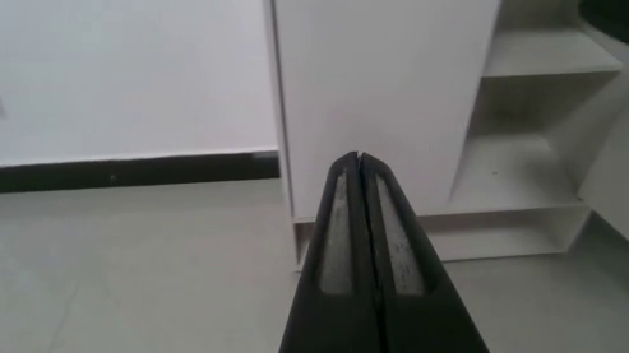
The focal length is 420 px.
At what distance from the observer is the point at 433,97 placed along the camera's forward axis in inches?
22.20

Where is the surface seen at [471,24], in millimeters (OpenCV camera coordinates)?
(190, -185, 503)

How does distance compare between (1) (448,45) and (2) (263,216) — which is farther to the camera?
(2) (263,216)

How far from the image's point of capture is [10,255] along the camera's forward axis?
0.83 m

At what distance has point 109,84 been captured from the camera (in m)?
0.82

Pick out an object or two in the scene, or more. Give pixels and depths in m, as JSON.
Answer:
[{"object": "cabinet", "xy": [391, 65], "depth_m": 0.529}]

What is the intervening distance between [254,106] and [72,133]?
1.278ft

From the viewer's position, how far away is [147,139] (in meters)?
0.90

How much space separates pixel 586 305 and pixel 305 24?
0.71m

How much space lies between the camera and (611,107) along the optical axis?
643 millimetres

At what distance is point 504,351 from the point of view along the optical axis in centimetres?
68.9

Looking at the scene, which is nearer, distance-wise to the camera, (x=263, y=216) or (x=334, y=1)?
(x=334, y=1)

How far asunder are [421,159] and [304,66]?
0.24 metres

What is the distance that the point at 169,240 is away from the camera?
85.1 cm

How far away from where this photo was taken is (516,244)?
843 millimetres

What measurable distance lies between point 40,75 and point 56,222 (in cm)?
30.5

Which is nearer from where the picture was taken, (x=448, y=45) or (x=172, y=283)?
(x=448, y=45)

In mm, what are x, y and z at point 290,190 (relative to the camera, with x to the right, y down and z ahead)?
(-39, 22, 644)
